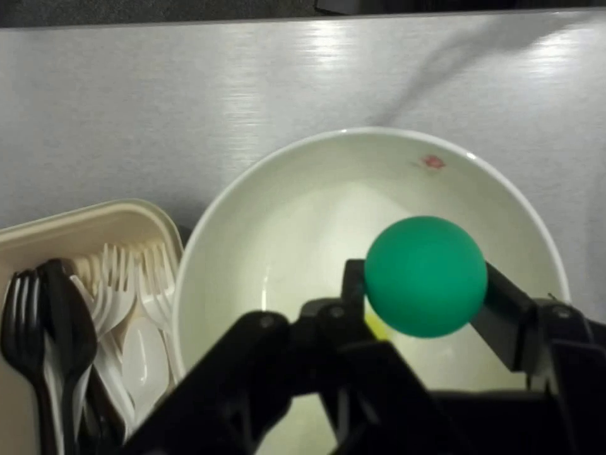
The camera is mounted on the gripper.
Going by depth from the camera, is the green ball at column 425, row 276 the nearer one relative to pixel column 141, row 38? Reply YES or NO. YES
Going by depth from the camera, is pixel column 28, row 62 the nearer one relative to pixel column 469, row 361? Reply YES or NO. NO
Going by depth from the camera, is pixel column 454, row 339 the nearer one relative to pixel column 2, row 287? Reply YES or NO. YES
